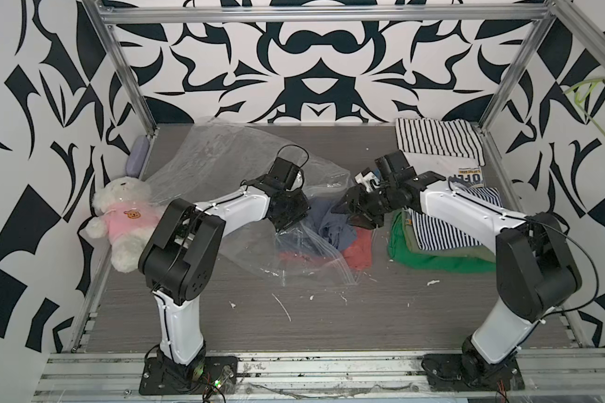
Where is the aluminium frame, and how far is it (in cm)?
(482, 397), 74.1 cm
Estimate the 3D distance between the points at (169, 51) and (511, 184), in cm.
113.8
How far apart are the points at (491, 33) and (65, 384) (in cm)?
135.8
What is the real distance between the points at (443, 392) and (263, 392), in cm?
37.4
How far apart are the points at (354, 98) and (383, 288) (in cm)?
61.6
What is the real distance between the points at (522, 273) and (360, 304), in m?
0.457
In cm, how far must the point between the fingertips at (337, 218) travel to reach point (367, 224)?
8.5
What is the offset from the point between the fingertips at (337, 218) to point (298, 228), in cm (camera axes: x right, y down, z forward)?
-9.7, 3.0, 2.6
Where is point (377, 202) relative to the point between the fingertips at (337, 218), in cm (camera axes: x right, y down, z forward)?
8.0, -4.9, -9.3
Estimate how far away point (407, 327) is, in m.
0.817
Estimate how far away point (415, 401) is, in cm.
72.7
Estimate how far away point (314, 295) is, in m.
0.863
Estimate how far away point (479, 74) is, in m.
1.128
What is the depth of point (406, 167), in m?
0.743
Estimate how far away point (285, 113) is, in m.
1.234
